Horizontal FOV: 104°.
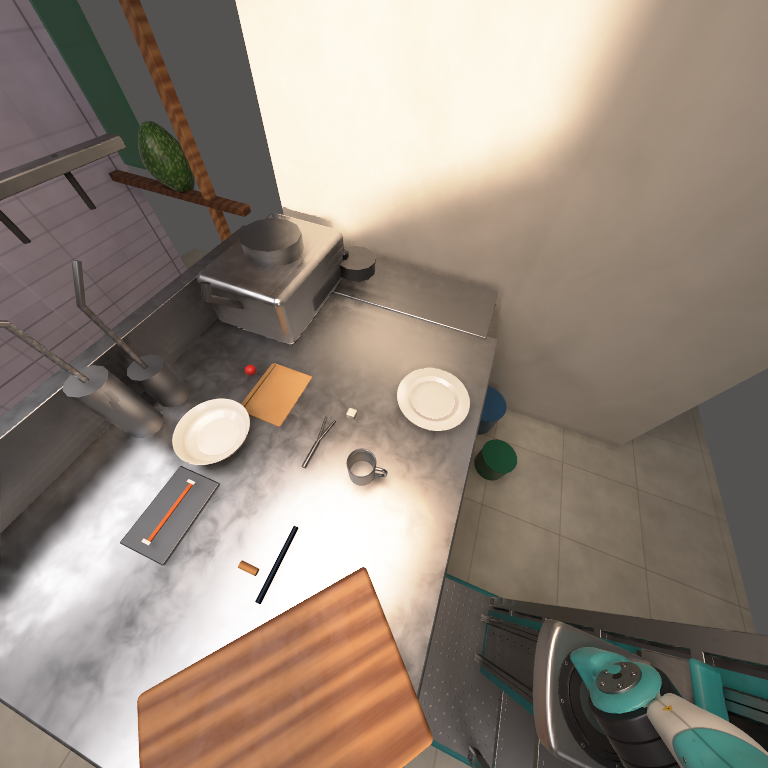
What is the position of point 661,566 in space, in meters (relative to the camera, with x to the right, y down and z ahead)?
(1.511, 0.994, 1.603)

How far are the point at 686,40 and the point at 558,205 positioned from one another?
0.41m

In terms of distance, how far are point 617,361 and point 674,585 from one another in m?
1.24

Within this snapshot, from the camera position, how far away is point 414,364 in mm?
1146

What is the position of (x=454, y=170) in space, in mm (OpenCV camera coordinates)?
(264, -798, 1101)

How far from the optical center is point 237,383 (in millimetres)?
1057

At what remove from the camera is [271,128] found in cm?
121.8

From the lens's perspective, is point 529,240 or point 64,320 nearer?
point 529,240

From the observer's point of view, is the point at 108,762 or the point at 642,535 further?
the point at 642,535

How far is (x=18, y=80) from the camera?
4.224 feet

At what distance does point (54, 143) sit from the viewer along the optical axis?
1449mm

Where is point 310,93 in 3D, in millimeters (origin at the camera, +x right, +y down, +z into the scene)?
(-269, -1063, 1077)

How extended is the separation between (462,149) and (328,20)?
556 mm

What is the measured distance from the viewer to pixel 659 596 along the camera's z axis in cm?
152.6

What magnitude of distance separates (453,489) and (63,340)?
2.34 meters

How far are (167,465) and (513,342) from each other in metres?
1.62

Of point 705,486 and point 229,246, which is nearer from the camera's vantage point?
point 229,246

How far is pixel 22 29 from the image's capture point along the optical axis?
1.25 meters

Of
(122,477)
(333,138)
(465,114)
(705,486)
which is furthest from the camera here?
(705,486)

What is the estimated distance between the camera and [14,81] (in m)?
1.28

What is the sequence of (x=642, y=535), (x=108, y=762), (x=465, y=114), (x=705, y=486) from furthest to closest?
1. (x=705, y=486)
2. (x=642, y=535)
3. (x=465, y=114)
4. (x=108, y=762)

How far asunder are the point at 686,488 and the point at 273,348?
2.56 meters

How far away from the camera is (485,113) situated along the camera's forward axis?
0.95m
